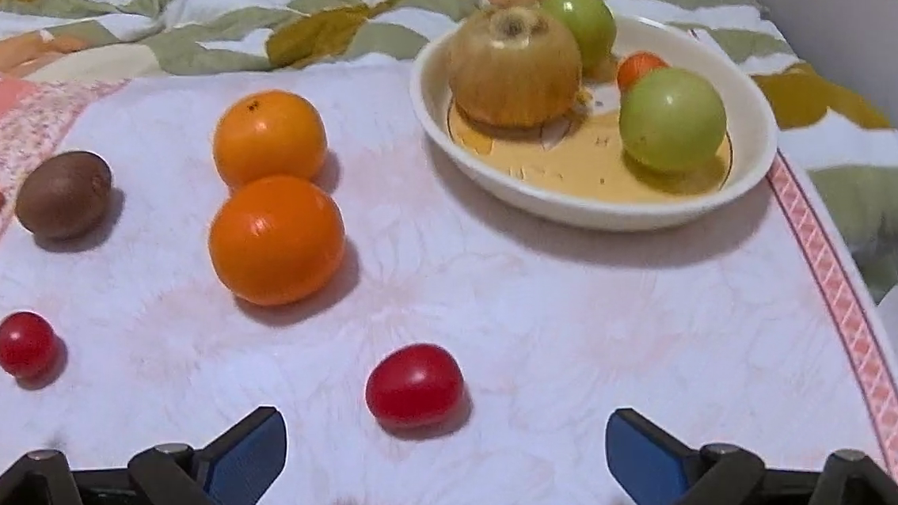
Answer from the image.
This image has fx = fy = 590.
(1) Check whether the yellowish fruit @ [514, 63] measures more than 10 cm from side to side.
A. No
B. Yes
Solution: A. No
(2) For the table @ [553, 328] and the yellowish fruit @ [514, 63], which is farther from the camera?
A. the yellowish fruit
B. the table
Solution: A. the yellowish fruit
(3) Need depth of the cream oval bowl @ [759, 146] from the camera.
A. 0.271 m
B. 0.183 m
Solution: A. 0.271 m
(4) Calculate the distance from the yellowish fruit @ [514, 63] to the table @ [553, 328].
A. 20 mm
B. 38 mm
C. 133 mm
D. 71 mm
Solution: C. 133 mm
